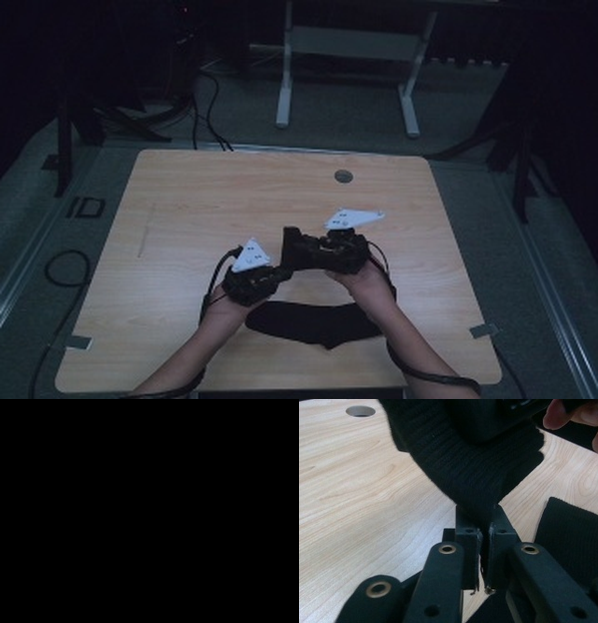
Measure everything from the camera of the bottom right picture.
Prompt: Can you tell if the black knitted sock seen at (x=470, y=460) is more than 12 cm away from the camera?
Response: No

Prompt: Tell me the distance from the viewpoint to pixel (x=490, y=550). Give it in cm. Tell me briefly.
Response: 8.2 cm.

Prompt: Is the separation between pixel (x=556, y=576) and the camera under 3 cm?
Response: No

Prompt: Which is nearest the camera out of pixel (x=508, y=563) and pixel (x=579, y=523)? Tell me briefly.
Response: Pixel (x=508, y=563), I think.

